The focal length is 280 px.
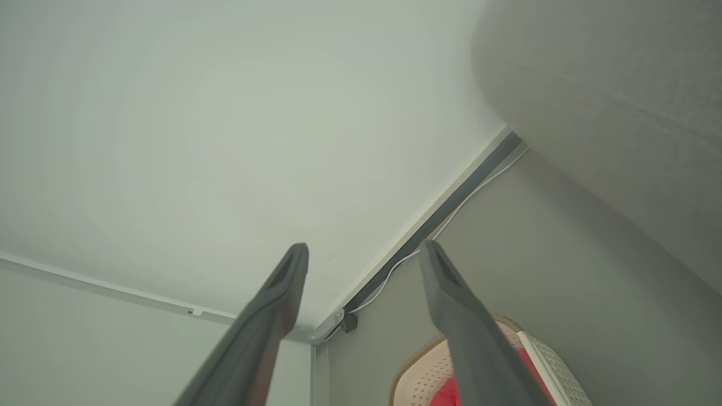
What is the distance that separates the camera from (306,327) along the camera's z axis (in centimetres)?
107.9

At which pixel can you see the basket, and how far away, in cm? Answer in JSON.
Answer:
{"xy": [417, 360], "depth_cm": 49.7}

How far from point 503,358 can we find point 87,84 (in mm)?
732

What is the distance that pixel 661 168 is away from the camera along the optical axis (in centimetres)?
17.0

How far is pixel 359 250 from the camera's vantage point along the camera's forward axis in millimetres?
854

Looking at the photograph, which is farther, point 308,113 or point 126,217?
point 126,217

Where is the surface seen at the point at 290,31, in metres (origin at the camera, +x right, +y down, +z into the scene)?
(-0.123, -0.339, 0.482)

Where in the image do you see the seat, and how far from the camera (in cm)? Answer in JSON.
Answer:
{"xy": [610, 84], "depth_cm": 19.1}

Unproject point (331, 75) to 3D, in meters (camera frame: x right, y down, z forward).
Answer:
(-0.057, -0.290, 0.537)

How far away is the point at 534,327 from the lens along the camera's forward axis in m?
0.491

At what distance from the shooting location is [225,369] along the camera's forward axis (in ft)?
0.201

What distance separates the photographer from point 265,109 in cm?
55.8

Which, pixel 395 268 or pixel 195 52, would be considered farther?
pixel 395 268

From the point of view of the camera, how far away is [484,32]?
14.27 inches

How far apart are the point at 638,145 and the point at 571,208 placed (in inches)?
15.52

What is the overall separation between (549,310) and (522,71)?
1.314ft

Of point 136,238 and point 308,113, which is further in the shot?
point 136,238

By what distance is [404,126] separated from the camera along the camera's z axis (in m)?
0.626

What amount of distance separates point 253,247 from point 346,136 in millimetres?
412
